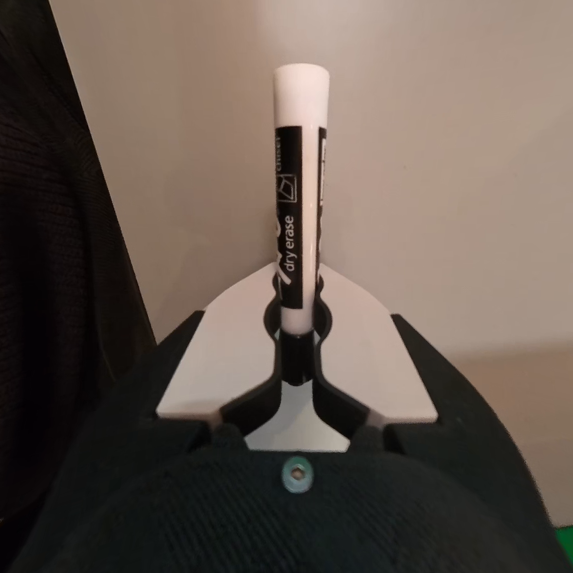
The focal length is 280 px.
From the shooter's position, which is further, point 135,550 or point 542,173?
point 542,173

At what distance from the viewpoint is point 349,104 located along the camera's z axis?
138mm

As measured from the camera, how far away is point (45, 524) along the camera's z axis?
0.163 feet

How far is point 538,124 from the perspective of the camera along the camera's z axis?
139 millimetres

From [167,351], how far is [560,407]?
23.6cm

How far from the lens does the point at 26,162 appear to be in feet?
0.520

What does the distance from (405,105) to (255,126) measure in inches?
3.04

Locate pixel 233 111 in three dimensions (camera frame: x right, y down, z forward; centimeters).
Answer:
(-2.6, -8.8, 13.9)

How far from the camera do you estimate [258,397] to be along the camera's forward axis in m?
0.070

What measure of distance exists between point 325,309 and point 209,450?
0.056 m

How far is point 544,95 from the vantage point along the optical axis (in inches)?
5.36

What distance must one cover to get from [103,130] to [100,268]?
0.082 m

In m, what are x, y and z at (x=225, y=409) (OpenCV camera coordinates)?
(-0.014, 0.029, 0.066)

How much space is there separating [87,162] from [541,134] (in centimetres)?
25.5

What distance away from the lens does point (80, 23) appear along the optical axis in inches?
5.18

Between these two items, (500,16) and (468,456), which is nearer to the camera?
(468,456)

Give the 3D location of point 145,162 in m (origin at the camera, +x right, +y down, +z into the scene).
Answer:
(-0.071, -0.063, 0.144)

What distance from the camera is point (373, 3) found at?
12.9 cm

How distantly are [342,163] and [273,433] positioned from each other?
163 mm

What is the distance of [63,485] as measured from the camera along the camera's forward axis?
0.054 m
